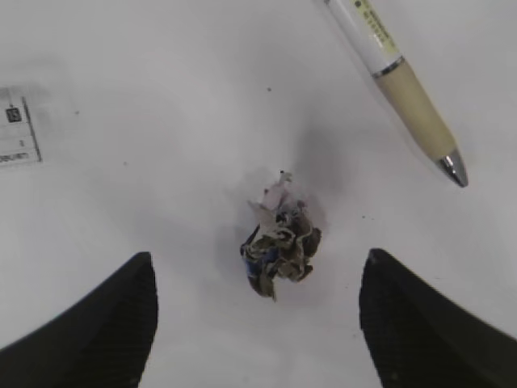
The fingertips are 0.043 m off the table.
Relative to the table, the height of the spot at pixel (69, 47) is 0.000 m.
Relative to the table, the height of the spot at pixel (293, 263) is 0.024 m.
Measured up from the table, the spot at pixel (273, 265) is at 0.019 m.
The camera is 0.152 m above the table.
